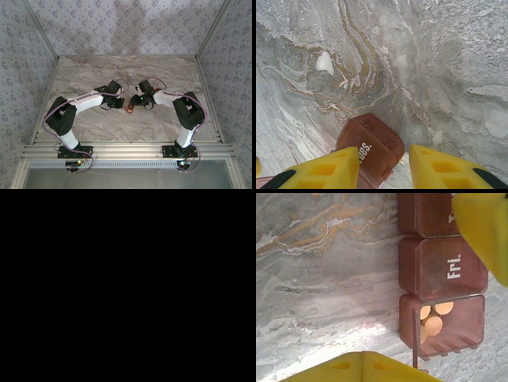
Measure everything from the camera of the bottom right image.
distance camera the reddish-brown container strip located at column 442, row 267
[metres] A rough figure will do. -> It's about 0.13 metres away.
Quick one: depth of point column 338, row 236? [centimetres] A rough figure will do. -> That's 13 centimetres.
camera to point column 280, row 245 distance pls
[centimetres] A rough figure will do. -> Approximately 12 centimetres.
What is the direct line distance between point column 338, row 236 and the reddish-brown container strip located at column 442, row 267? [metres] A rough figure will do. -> Around 0.05 metres.
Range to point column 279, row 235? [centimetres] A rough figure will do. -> 12 centimetres.
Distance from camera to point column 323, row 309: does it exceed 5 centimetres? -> yes
